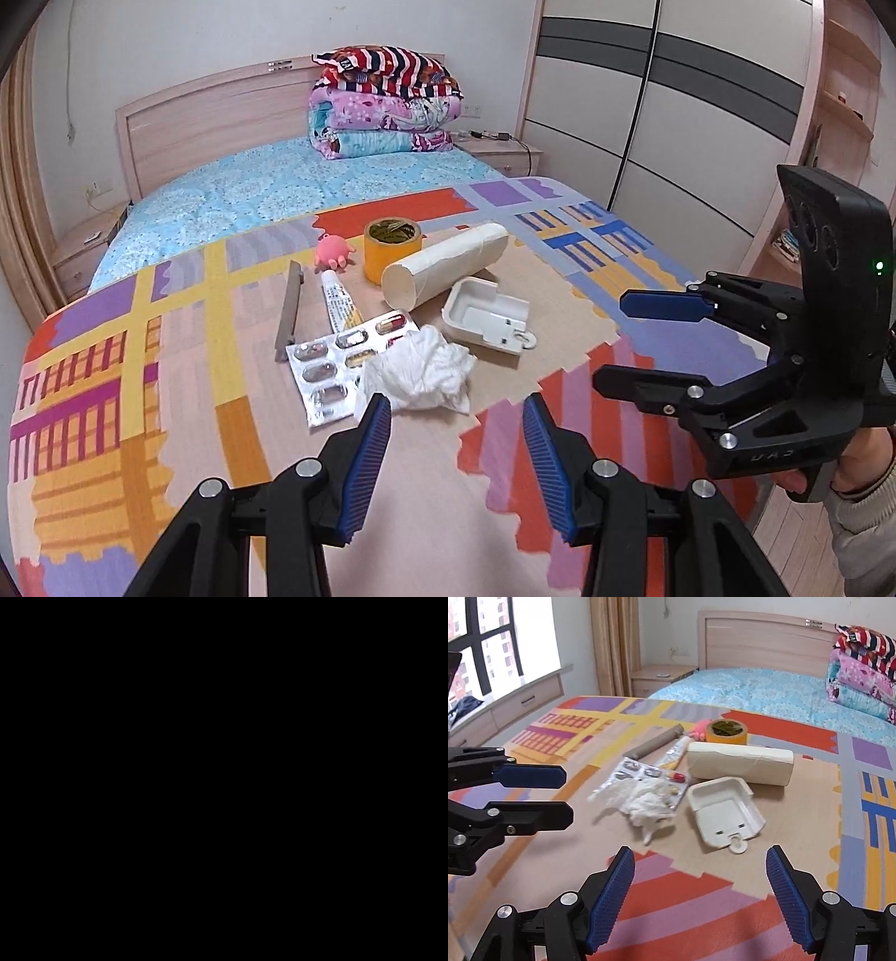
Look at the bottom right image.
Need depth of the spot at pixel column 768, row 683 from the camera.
The z-distance from the camera to the spot at pixel column 768, row 683 is 1361mm.

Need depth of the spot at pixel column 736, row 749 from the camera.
The z-distance from the camera to the spot at pixel column 736, row 749 is 214mm.

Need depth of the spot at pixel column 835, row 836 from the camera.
The z-distance from the camera to the spot at pixel column 835, row 836 is 177mm.

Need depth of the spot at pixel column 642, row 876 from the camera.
The z-distance from the camera to the spot at pixel column 642, row 876 is 182mm.

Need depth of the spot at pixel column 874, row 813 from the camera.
The z-distance from the camera to the spot at pixel column 874, row 813 is 184mm.

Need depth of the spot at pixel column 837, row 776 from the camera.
The z-distance from the camera to the spot at pixel column 837, row 776 is 234mm.

